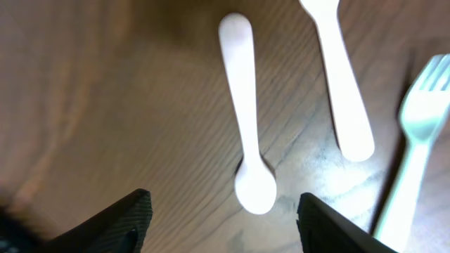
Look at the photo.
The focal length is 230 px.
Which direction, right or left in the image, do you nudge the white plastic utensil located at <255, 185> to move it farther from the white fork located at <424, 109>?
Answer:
left
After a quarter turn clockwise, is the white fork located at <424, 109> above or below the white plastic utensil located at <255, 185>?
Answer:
below
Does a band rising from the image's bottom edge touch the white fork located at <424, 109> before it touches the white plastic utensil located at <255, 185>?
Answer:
no
